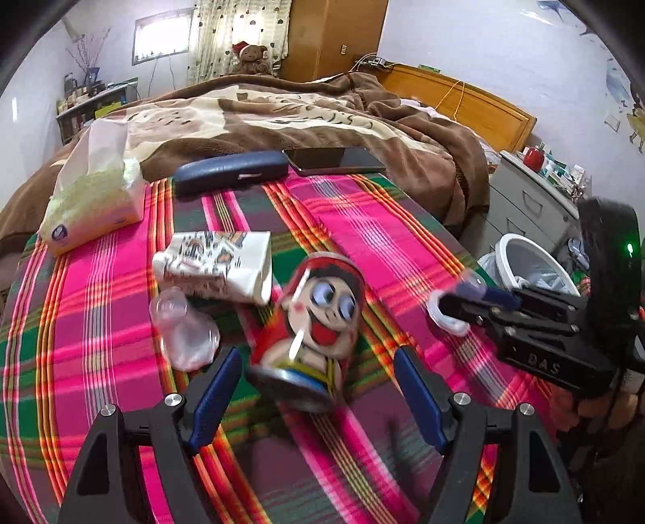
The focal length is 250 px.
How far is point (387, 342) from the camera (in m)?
0.17
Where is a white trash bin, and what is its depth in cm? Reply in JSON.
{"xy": [518, 260], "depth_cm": 34.3}
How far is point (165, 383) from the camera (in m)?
0.13
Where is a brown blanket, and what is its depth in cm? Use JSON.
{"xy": [433, 159], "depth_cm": 69.3}
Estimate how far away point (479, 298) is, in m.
0.15
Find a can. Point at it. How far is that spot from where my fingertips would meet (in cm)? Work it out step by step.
Where the fingertips would meet: pixel (319, 347), depth ≈ 13.1 cm
Can: pixel (301, 355), depth ≈ 10.8 cm
Ahead = object depth − fingertip depth = 10.8 − 13.1 = -2.3 cm
Right of the fingertips ≈ -0.8 cm
Down from the fingertips ≈ -0.2 cm
Total distance = √(ahead² + right² + down²) = √((-2.3)² + (-0.8)² + (-0.2)²) = 2.4 cm
